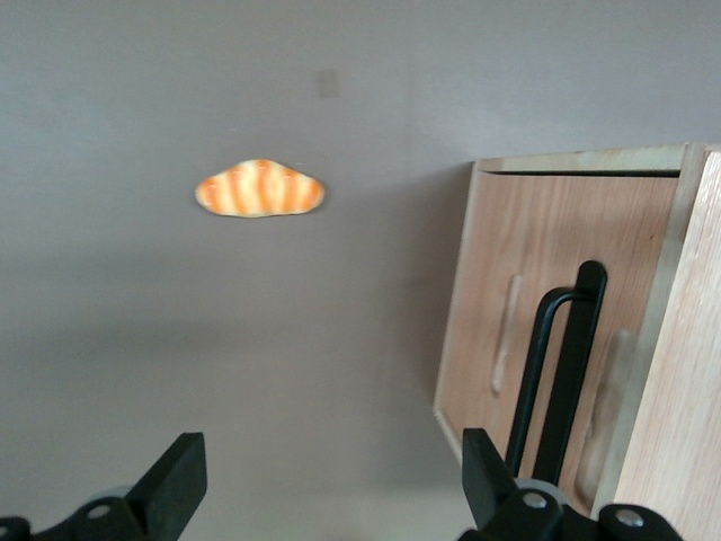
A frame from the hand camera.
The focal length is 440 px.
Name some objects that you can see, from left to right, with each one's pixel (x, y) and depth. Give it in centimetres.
1. orange striped croissant: [251, 188]; 47.0 cm
2. wooden cabinet: [649, 411]; 24.5 cm

